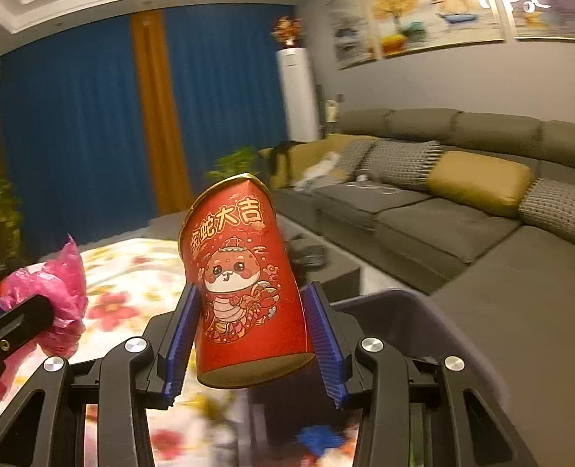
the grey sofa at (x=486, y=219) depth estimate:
116.8 centimeters
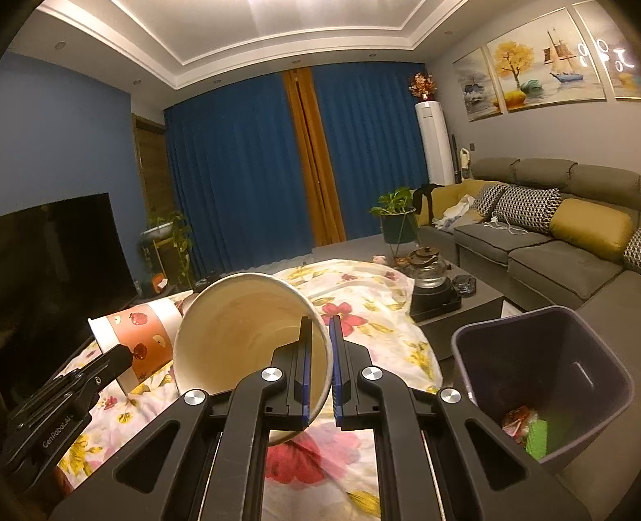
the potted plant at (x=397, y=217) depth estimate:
112.8 centimeters
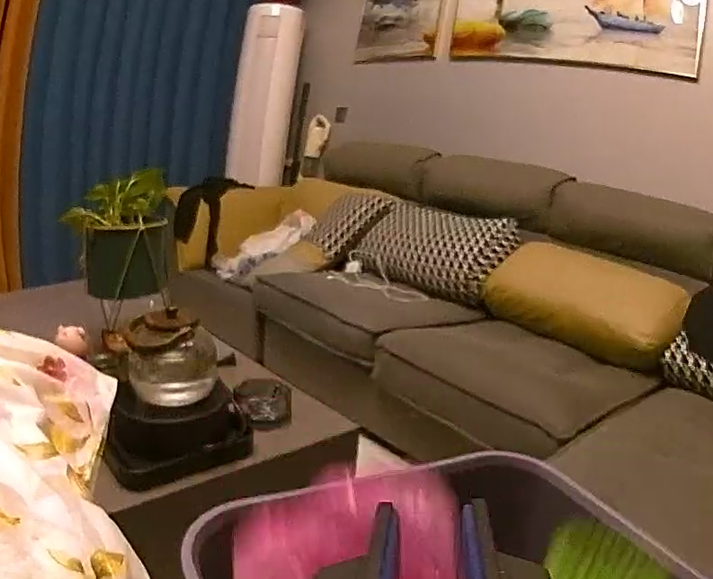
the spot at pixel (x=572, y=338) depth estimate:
149.6 centimeters
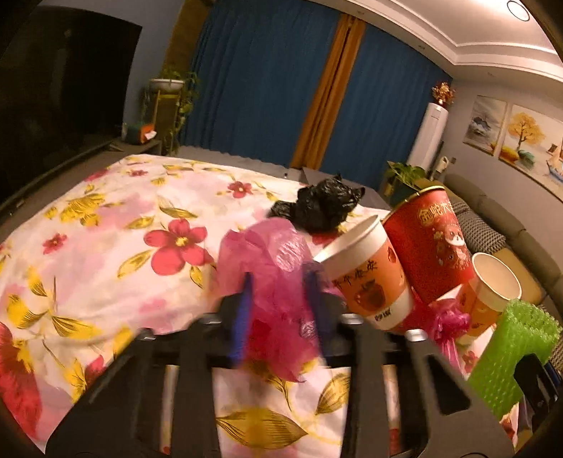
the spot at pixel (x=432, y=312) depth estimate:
13.1 centimeters
